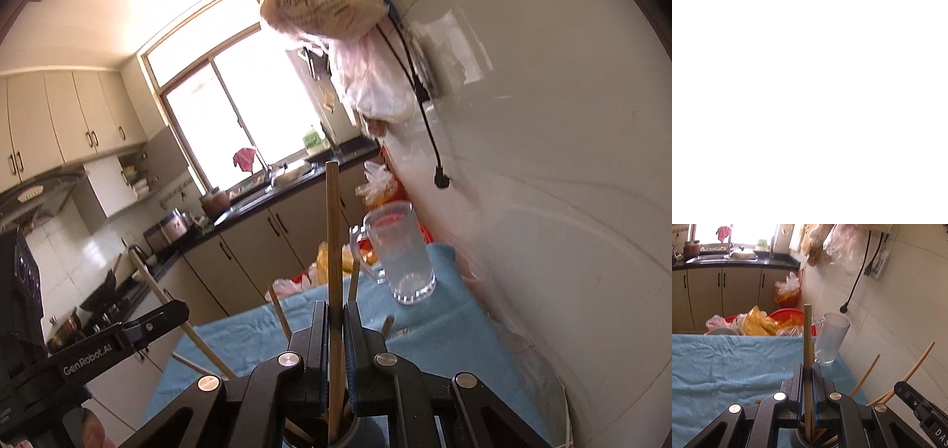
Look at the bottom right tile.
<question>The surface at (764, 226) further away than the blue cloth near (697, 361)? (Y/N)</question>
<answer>Y</answer>
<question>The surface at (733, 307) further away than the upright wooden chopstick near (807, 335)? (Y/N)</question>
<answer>Y</answer>
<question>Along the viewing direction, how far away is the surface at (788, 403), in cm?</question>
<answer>about 7.7 cm</answer>
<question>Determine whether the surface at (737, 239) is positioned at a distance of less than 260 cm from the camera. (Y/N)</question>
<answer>Y</answer>
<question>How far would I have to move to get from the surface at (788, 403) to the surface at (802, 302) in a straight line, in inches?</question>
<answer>about 44.1 in</answer>
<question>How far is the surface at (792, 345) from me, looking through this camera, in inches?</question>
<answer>about 19.5 in</answer>
